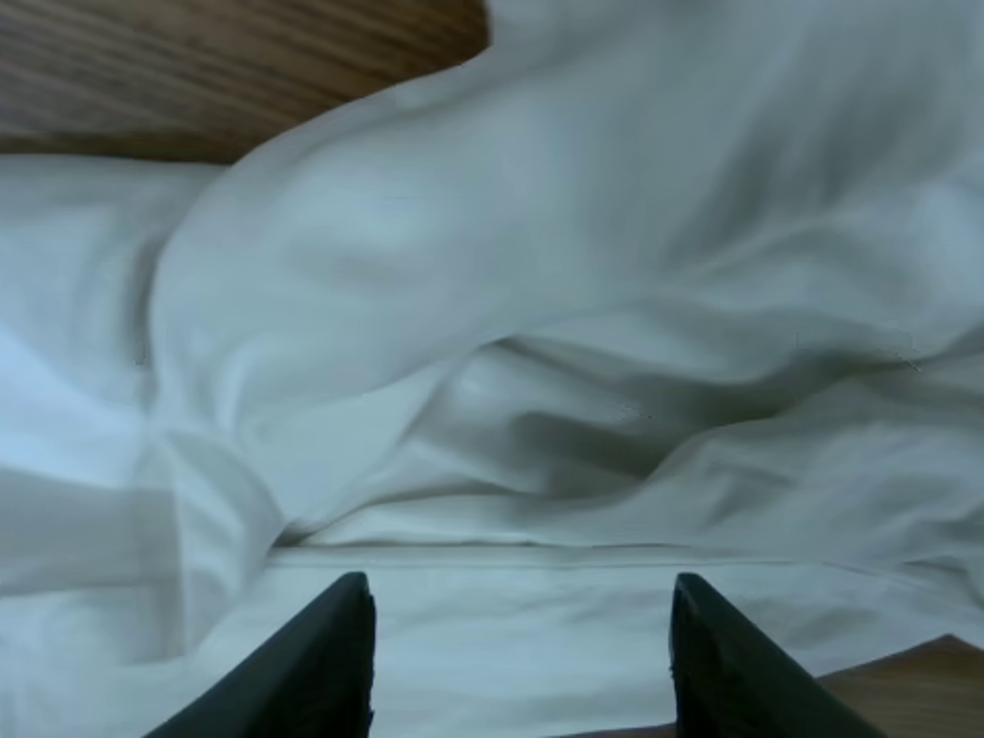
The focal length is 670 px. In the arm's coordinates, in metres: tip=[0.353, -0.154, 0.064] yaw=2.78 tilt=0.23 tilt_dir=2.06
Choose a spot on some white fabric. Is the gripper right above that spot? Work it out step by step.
White fabric: pixel (693, 294)
Where the gripper would land: (473, 347)
Gap right in the picture ~ 0.051 m
Gap up in the picture ~ 0.010 m
Picture right, in the arm's axes = (cos(yaw), sin(yaw)) = (cos(2.78), sin(2.78)) = (-0.935, 0.354)
Picture up, in the arm's axes = (-sin(yaw), cos(yaw)) = (-0.354, -0.935)
Move = gap right * picture right + gap up * picture up = 0.051 * (-0.935, 0.354) + 0.010 * (-0.354, -0.935) = (-0.051, 0.009) m
New position = tip + move = (0.353, -0.154) + (-0.051, 0.009) = (0.302, -0.145) m
Length of the move = sqrt((-0.051)**2 + 0.009**2) = 0.052 m
Lined up (within 0.02 m)? 0.052 >= 0.02, so no
